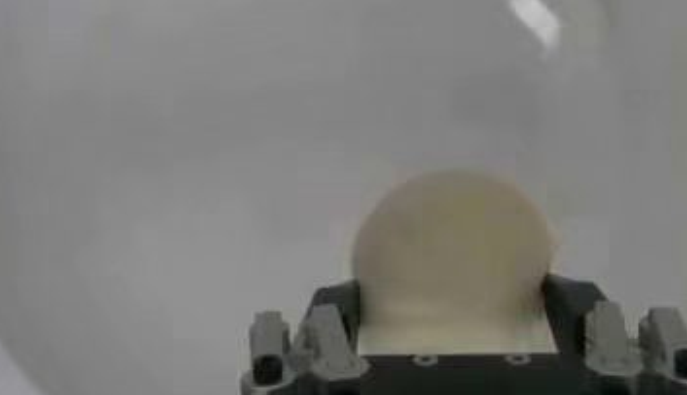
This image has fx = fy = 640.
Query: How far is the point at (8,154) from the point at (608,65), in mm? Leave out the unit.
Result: 308
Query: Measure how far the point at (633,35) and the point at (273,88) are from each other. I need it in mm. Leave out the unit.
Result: 210
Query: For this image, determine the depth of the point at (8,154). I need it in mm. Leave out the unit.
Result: 297
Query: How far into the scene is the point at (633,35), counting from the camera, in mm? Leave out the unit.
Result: 352
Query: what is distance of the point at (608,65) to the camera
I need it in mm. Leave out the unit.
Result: 352
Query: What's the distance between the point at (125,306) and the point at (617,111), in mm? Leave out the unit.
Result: 283
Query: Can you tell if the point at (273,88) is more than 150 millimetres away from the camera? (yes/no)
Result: yes
